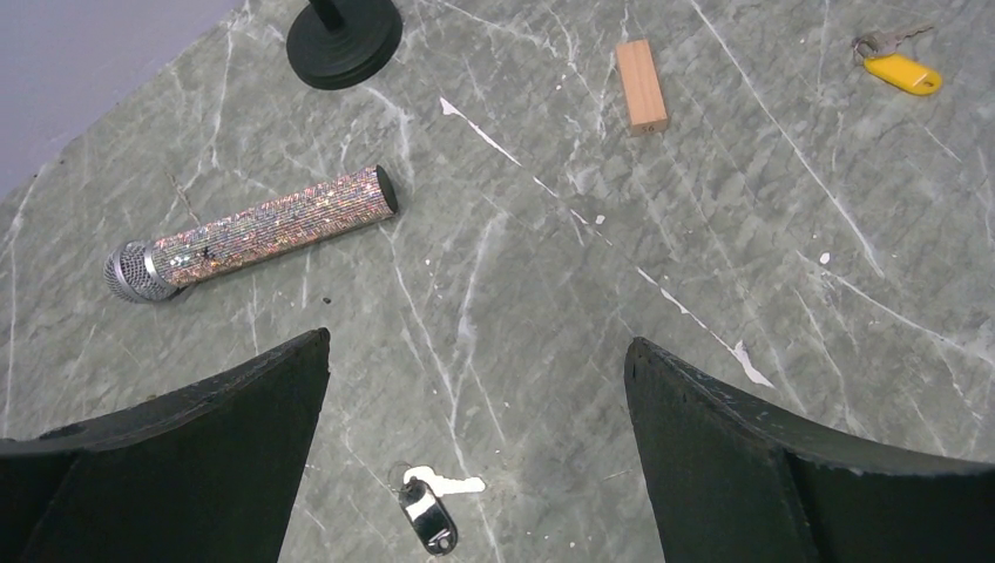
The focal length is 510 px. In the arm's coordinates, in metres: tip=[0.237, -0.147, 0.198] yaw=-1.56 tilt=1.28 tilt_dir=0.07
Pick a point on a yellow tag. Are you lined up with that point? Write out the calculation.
Yellow tag: pixel (897, 69)
Going straight down, the gripper lands at: (548, 421)
Offset right in the picture ≈ 0.247 m
Offset up in the picture ≈ 0.226 m
Picture right, in the arm's axes = (cos(yaw), sin(yaw)) = (cos(-1.56), sin(-1.56)) = (0.011, -1.000)
Picture up, in the arm's axes = (-sin(yaw), cos(yaw)) = (1.000, 0.011)
Move = offset right × picture right + offset up × picture up = 0.247 × (0.011, -1.000) + 0.226 × (1.000, 0.011) = (0.229, -0.245) m
New position = tip + move = (0.237, -0.147) + (0.229, -0.245) = (0.466, -0.392) m
Length of the move = √(0.229² + (-0.245)²) = 0.335 m
Lined up (within 0.02 m)? 0.335 ≥ 0.02, so no
